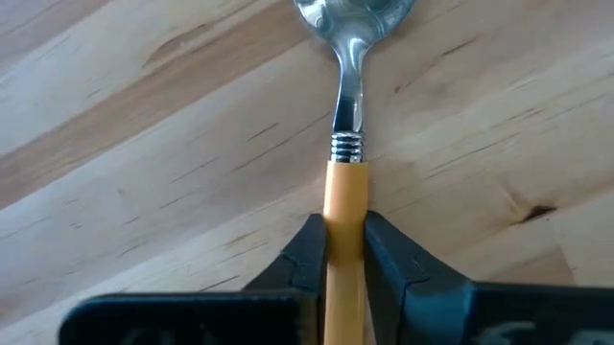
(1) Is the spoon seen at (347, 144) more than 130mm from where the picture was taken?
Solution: No
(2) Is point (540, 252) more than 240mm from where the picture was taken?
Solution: No
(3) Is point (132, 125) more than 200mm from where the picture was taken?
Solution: No
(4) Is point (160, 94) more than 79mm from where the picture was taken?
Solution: Yes
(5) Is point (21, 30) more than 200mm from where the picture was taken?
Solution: No
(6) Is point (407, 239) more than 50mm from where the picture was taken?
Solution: Yes
